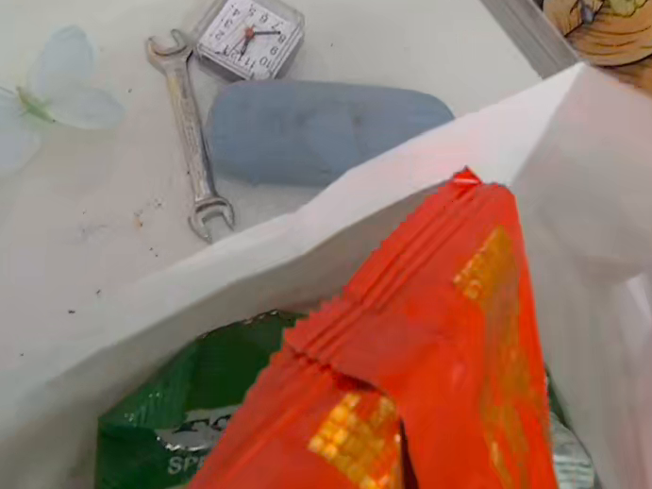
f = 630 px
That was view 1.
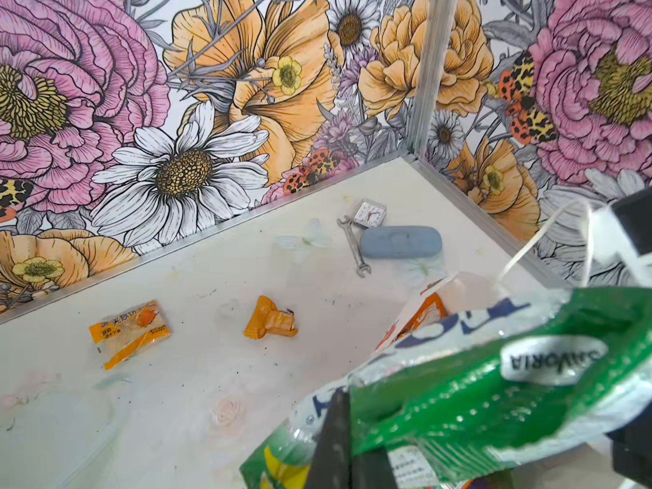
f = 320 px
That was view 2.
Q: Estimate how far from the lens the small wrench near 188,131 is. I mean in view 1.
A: About 42.0 cm.
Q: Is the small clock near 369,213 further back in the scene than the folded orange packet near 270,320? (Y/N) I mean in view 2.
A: Y.
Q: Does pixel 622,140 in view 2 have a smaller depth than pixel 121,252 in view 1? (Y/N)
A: N.
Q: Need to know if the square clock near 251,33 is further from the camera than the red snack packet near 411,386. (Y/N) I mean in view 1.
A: Y.
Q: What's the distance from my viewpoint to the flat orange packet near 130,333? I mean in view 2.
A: About 54.9 cm.
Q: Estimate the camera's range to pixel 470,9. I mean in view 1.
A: About 49.7 cm.
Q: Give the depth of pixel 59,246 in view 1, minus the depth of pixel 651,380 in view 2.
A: 31.3 cm.
